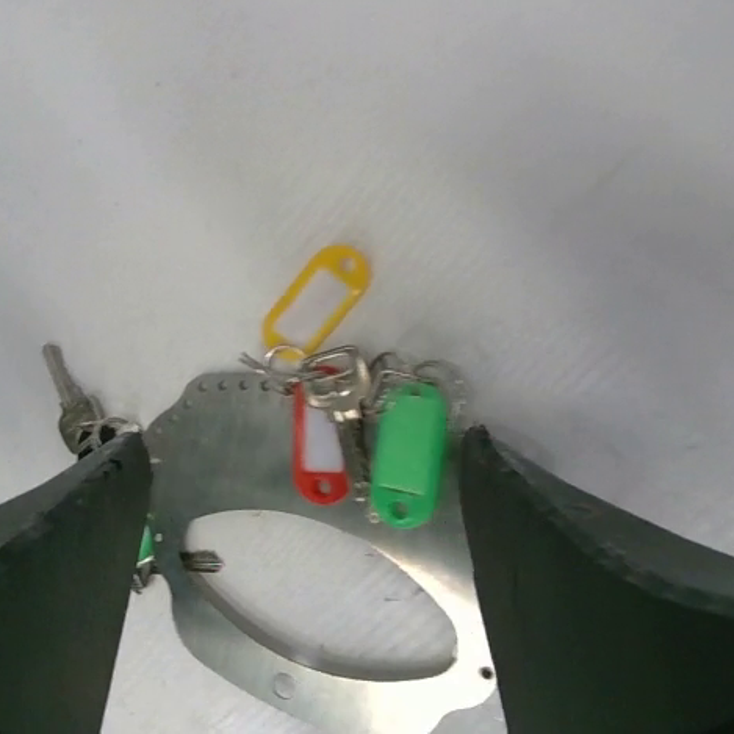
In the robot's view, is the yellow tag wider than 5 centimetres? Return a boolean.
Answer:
False
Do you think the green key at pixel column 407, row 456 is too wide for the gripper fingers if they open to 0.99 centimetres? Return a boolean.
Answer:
True
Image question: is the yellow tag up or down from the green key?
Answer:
Up
